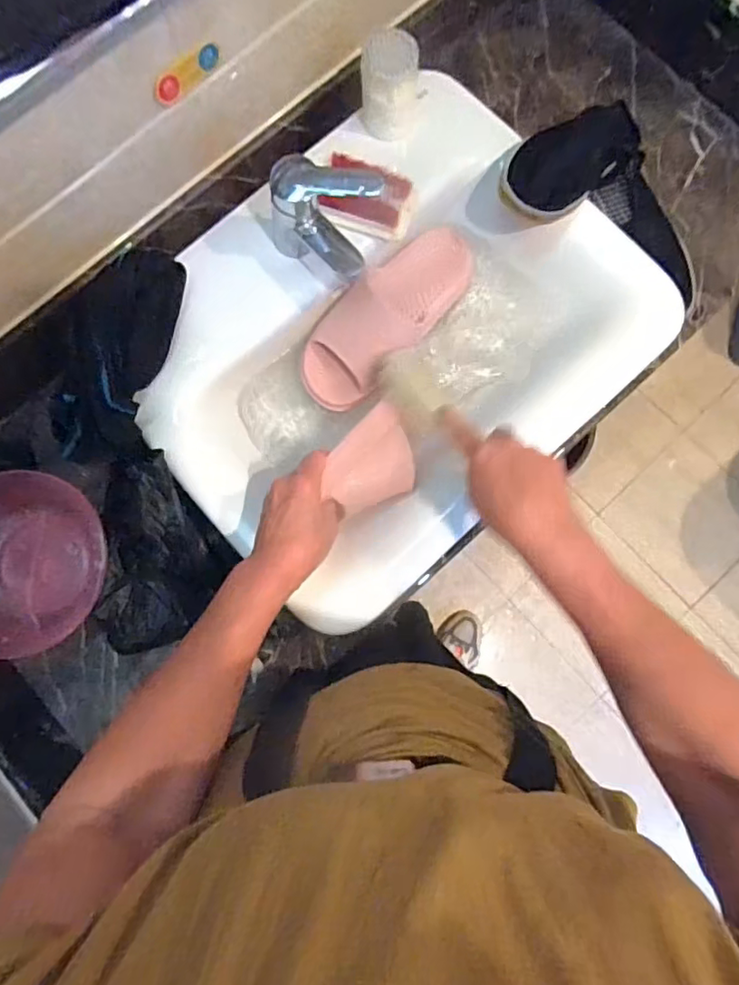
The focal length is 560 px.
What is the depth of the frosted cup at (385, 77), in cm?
56.3
